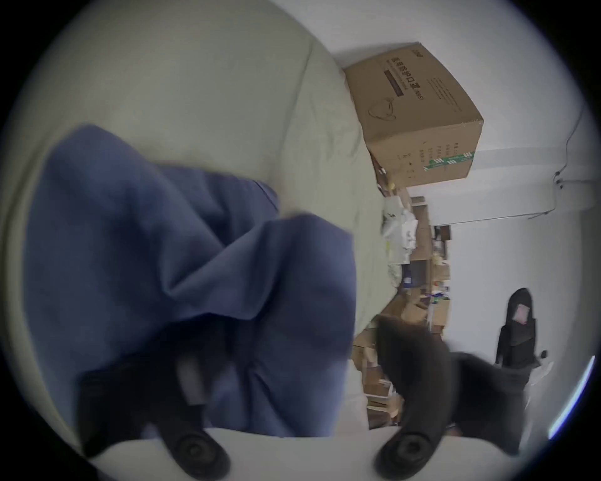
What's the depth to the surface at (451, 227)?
I'd estimate 216.5 cm.

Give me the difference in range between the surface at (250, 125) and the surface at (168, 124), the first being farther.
Something like 6.5 cm.

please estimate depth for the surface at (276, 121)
It's about 18.9 cm away.

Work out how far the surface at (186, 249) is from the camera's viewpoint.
Roughly 7.9 cm from the viewpoint.

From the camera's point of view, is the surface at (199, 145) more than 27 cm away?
no

